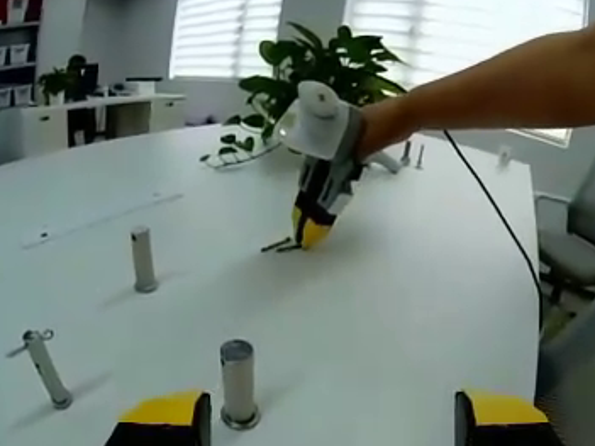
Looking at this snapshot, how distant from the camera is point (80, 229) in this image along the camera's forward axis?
0.444 metres

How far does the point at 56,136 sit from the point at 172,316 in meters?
2.751

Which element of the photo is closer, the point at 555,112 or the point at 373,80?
the point at 555,112

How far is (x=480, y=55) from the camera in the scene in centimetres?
192.0

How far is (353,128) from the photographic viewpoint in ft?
1.175

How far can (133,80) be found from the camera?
3.382 m

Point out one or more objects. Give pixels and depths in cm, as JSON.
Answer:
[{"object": "potted plant", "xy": [305, 55], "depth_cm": 83.5}]

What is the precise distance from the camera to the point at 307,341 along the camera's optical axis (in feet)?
0.969

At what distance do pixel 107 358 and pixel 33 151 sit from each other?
2.765m

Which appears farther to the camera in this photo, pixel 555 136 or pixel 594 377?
pixel 555 136

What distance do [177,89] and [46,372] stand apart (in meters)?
4.195

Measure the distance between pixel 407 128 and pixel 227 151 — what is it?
466 mm

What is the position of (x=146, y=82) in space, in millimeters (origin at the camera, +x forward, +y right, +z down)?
(3349, -1614, -1488)

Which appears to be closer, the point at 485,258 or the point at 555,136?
the point at 485,258

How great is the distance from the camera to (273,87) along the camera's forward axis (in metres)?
0.776

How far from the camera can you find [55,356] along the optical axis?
0.762 ft

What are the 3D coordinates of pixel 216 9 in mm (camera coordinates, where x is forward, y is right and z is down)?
(3265, -906, -2272)

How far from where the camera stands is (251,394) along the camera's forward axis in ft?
0.668
